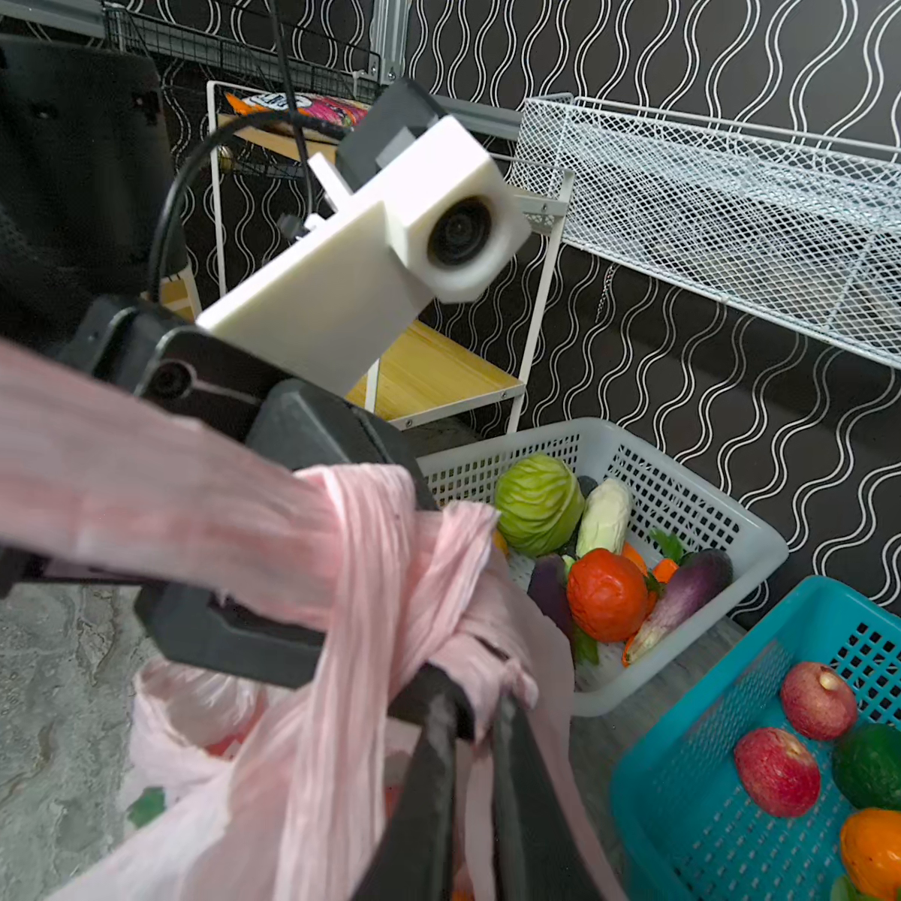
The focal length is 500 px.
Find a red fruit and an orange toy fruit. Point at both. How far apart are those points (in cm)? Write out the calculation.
Red fruit: pixel (778, 767), depth ≈ 36.3 cm
Orange toy fruit: pixel (893, 852), depth ≈ 32.3 cm
Offset in the image plane ≈ 5.6 cm
Depth offset = 36.3 - 32.3 = 4.0 cm
Total distance = √(offset in the image plane² + depth offset²) = √(5.6² + 4.0²) = 6.9 cm
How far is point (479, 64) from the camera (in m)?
0.686
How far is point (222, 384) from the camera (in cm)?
11.1
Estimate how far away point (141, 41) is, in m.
0.545
